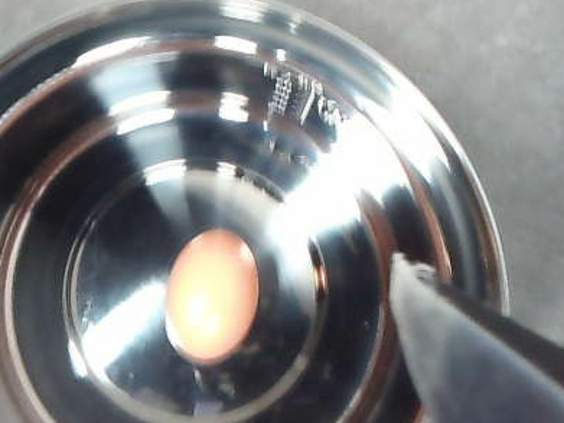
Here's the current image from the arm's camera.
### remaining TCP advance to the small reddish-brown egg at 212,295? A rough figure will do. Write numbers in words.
Sixteen centimetres.

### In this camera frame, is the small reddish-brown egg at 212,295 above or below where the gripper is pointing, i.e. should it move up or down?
Down.

